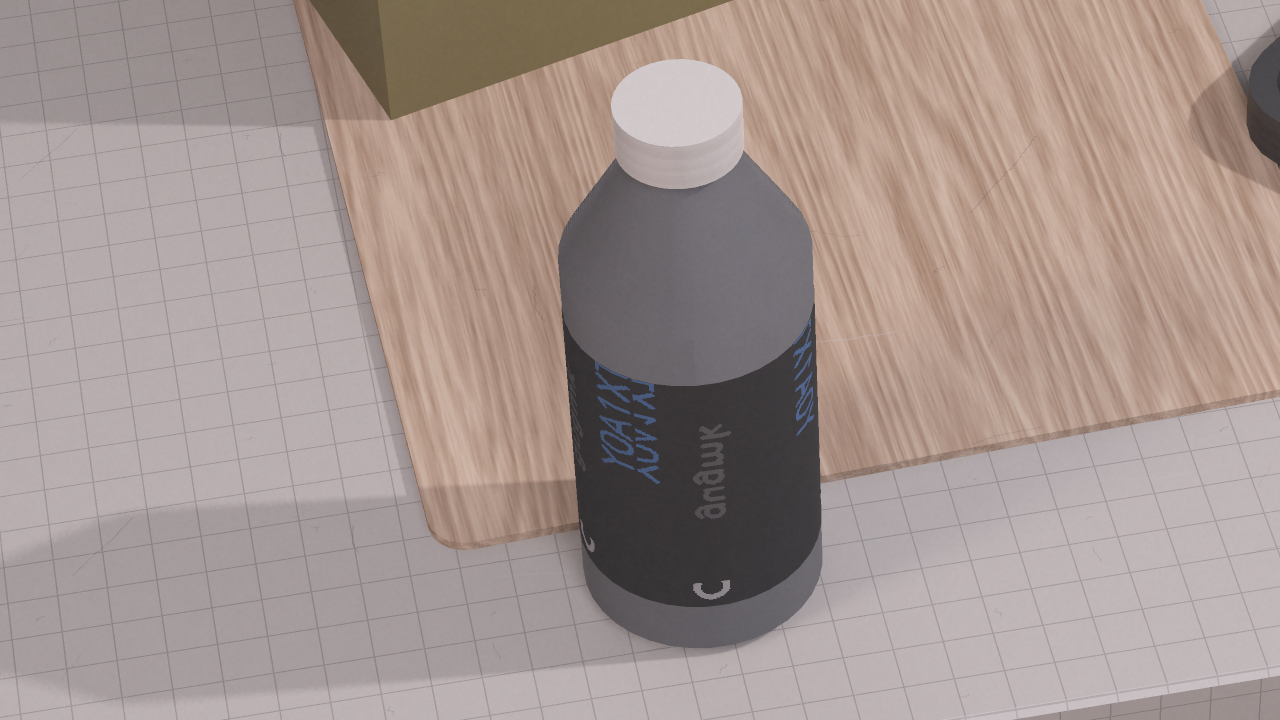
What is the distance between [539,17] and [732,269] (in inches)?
9.33

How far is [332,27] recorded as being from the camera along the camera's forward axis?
1.387m

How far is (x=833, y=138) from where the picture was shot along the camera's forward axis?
53.09 inches

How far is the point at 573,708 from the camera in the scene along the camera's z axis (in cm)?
121.0

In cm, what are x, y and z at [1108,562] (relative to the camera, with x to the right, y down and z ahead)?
(11.6, 5.0, 123.6)

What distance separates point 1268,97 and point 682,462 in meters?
0.242

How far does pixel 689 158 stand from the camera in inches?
44.30

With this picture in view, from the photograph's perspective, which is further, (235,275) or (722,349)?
(235,275)

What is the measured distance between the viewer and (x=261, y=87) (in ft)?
4.524

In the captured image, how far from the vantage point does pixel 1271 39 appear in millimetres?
1373

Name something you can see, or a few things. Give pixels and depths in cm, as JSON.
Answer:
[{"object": "bottle", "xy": [692, 371], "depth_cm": 115.2}]

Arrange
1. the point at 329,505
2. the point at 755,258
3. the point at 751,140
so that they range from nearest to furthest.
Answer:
the point at 755,258 → the point at 329,505 → the point at 751,140

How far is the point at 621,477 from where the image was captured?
3.886 ft

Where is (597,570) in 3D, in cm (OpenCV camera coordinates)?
(-1.0, 5.2, 122.0)

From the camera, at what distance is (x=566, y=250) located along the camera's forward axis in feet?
3.812

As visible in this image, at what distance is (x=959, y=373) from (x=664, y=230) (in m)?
0.167
